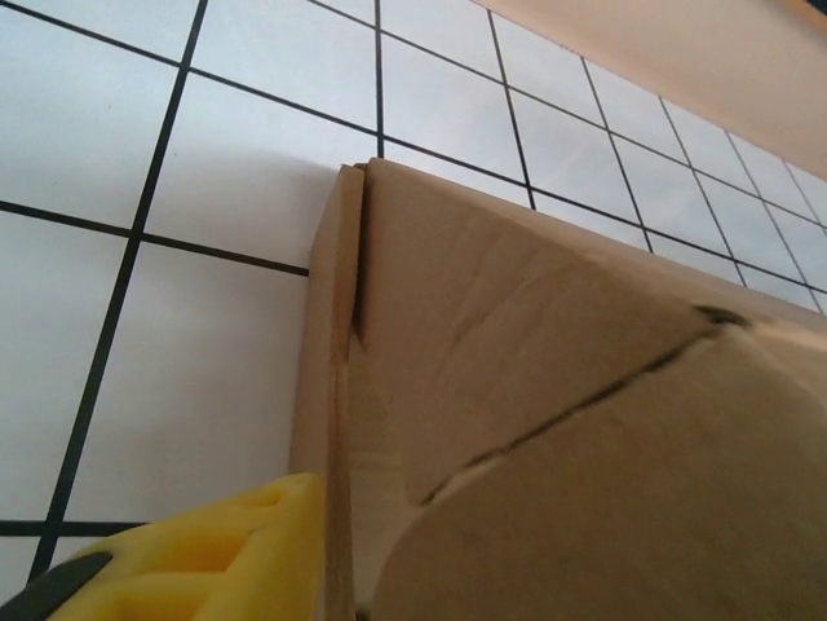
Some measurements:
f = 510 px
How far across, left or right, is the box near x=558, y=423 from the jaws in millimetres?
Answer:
Right 18 millimeters.
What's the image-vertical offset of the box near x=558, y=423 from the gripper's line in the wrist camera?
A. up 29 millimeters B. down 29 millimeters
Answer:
A. up 29 millimeters
